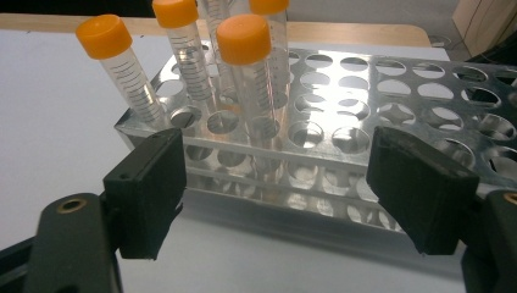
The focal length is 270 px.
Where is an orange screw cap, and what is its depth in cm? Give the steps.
Location: (177, 15)
Edge pixels: (155, 14), (198, 14)
Size in pixels = 198 - 155 = 43 px
Actual size ≈ 2.1 cm
Depth = focal length * actual size / size in pixels = 270 * 2.1 / 43 = 13.2 cm
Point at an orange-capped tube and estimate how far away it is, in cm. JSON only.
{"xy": [103, 34], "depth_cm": 11.4}
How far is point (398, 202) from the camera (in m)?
0.084
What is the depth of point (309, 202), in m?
0.169
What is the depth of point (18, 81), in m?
0.328
